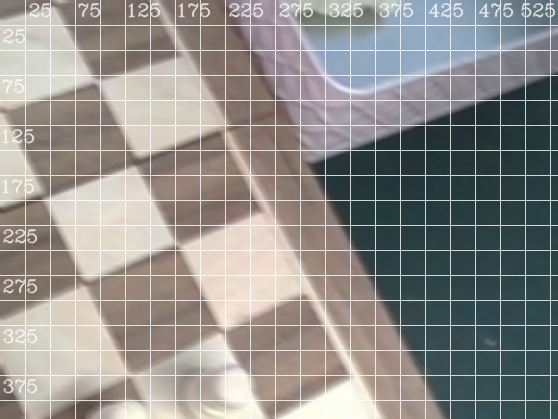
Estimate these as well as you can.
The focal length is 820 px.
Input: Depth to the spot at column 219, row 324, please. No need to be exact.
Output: 9 in
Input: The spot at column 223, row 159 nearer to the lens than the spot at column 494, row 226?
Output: yes
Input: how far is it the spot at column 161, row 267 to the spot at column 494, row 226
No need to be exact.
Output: 6 in
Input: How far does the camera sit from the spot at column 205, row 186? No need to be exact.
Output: 10 in
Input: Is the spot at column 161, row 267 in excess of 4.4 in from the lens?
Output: yes
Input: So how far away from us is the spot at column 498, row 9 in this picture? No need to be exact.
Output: 14 in
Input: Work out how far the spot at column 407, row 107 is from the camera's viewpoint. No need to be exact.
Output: 12 in
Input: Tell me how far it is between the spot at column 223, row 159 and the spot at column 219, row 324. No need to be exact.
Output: 2 in
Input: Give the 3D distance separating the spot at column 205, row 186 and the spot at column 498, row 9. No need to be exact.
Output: 7 in
